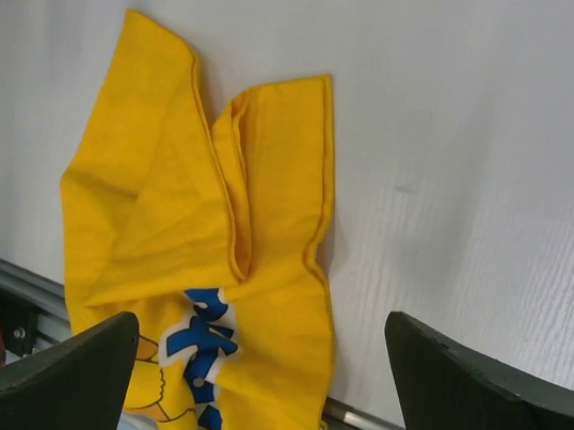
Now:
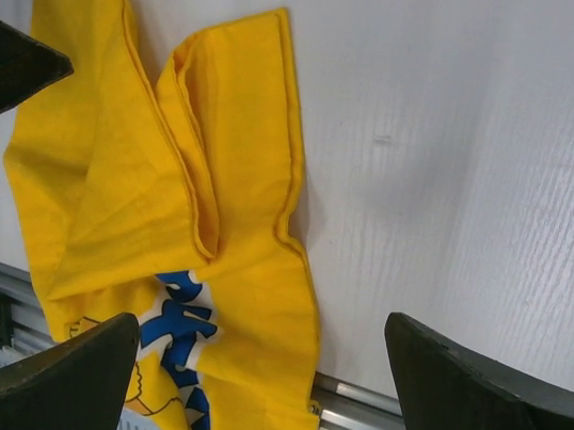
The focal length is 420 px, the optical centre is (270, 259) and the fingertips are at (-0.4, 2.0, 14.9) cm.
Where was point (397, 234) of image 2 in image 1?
[412, 270]
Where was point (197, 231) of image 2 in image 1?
[233, 252]
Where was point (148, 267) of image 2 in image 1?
[184, 282]
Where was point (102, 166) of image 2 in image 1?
[154, 191]
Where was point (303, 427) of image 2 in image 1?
out of view
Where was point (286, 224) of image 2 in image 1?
[314, 252]
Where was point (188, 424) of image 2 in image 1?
out of view
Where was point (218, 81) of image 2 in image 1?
[265, 128]
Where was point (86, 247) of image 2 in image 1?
[128, 260]
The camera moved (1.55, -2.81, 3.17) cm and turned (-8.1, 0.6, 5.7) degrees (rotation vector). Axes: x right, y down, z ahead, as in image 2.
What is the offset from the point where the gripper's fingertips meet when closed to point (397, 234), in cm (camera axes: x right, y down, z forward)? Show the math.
Same point in image 1: (412, 270)
Lens distortion: small
Corrected for the turn = (412, 270) rotated by (8.1, -0.6, -5.7) degrees = (406, 196)
Shift in y = 196 - 234 = -38 px
Pixels from centre = 196 - 259 = -63 px
Depth = (focal length · move down - pixels from centre · move ahead) / shift = (420 · (-2.81) - (-63) · 3.17) / (-38) = (-1180.2 - (-199.71)) / (-38) = -980.49 / (-38) = 25.8 cm
Right of the camera = (x - centre x) · depth / focal length = (397 - 270) · 25.8 / 420 = 7.8 cm
Down from the camera = (y - centre y) · depth / focal length = (234 - 259) · 25.8 / 420 = -1.5 cm
From the fingertips = (right, down, depth) - fingertips = (7.8, -1.5, 25.8) - (-0.4, 2.0, 14.9) = (8.2, -3.5, 10.9) cm
Would closing now pinch that exact spot? no
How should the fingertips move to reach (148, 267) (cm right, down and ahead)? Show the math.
Same point in image 1: (184, 282)
Lens distortion: small
Corrected for the turn = (184, 282) rotated by (8.1, -0.6, -5.7) degrees = (179, 231)
Shift in y = 231 - 267 = -36 px
Pixels from centre = 231 - 259 = -28 px
Depth = (focal length · move down - pixels from centre · move ahead) / shift = (420 · (-2.81) - (-28) · 3.17) / (-36) = (-1180.2 - (-88.76)) / (-36) = -1091.44 / (-36) = 30.3 cm
Right of the camera = (x - centre x) · depth / focal length = (148 - 270) · 30.3 / 420 = -8.8 cm
Down from the camera = (y - centre y) · depth / focal length = (267 - 259) · 30.3 / 420 = 0.6 cm
From the fingertips = (right, down, depth) - fingertips = (-8.8, 0.6, 30.3) - (-0.4, 2.0, 14.9) = (-8.4, -1.4, 15.4) cm
Would closing now pinch that exact spot? no
